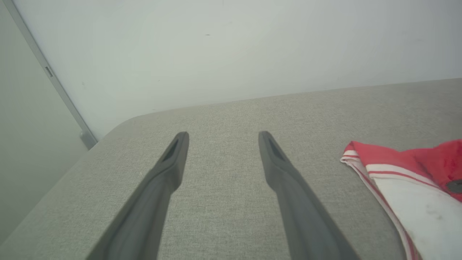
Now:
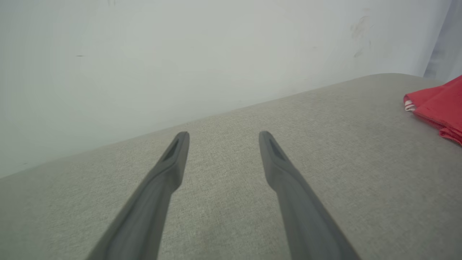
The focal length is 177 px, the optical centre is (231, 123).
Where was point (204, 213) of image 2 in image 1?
[309, 146]
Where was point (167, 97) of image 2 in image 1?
[263, 72]
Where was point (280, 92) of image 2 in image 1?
[370, 80]
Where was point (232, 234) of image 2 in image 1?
[331, 158]
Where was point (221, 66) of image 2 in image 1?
[316, 49]
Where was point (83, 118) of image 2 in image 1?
[199, 81]
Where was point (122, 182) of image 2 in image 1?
[245, 122]
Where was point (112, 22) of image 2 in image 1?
[235, 7]
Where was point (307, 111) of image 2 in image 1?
[400, 97]
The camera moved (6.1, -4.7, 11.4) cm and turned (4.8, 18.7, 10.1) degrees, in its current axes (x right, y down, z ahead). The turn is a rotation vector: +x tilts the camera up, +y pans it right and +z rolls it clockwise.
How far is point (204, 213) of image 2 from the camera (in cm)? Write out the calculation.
Same point in image 1: (309, 146)
Lens distortion: small
With the camera's turn undone = (309, 146) rotated by (-4.8, -18.7, -10.1) degrees = (251, 150)
Shift in y = 150 − 213 = -63 px
Pixels from centre = 150 − 123 = 27 px
Depth = (focal length × move down − pixels from centre × move ahead) ÷ shift = (177 × (-4.7) − 27 × 11.4) ÷ (-63) = (-831.9 − 307.8) ÷ (-63) = -1139.7 ÷ (-63) = 18.1 cm
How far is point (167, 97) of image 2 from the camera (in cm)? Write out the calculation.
Same point in image 1: (263, 72)
Lens distortion: small
With the camera's turn undone = (263, 72) rotated by (-4.8, -18.7, -10.1) degrees = (197, 88)
Shift in x = 197 − 167 = 30 px
Pixels from centre = 197 − 231 = -34 px
Depth = (focal length × move right − pixels from centre × move ahead) ÷ shift = (177 × 6.1 − (-34) × 11.4) ÷ 30 = (1079.7 − (-387.6)) ÷ 30 = 1467.3 ÷ 30 = 48.9 cm
